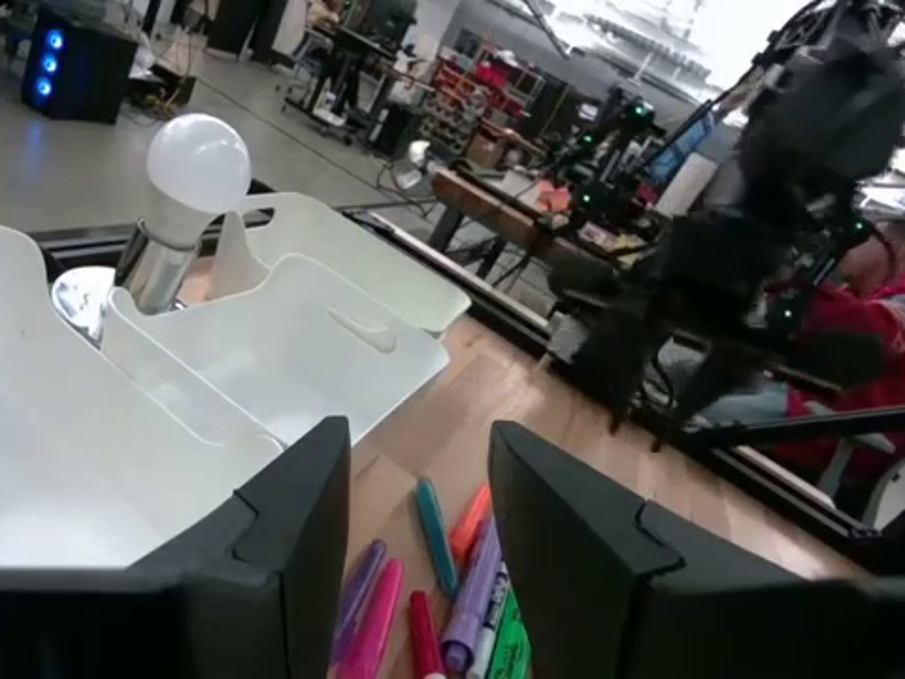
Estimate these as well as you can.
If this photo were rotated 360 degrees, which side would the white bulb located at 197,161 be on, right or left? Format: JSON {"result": "left"}
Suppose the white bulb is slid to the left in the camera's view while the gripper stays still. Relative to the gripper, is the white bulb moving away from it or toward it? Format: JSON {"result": "away from it"}
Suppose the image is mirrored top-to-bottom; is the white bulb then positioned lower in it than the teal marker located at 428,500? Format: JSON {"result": "yes"}
